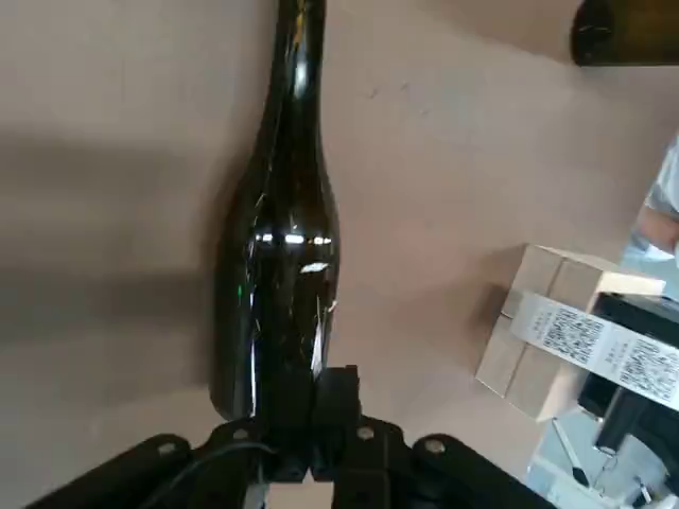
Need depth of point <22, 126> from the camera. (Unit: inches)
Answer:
Around 8.7 inches
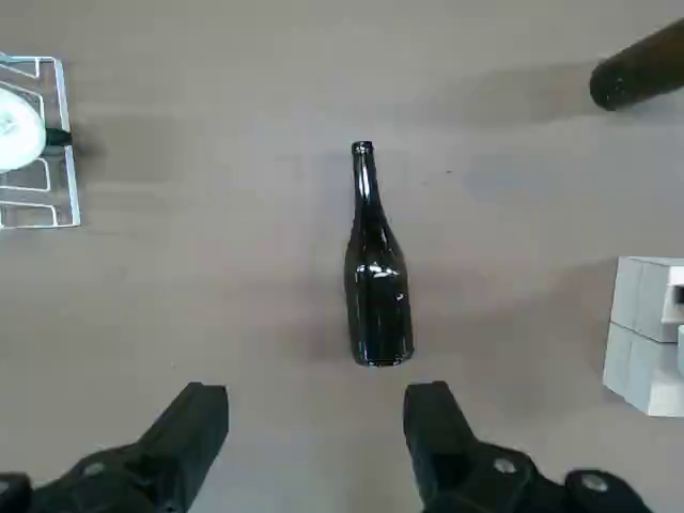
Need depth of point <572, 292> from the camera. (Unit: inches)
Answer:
Around 24.1 inches
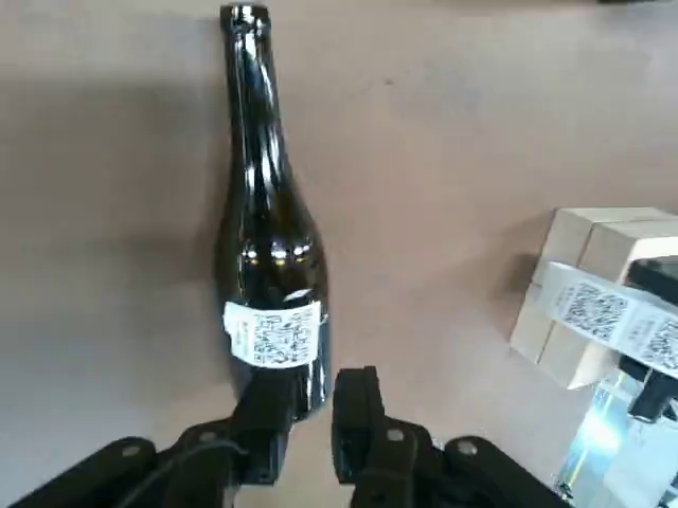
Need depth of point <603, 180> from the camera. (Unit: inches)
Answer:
Around 19.8 inches
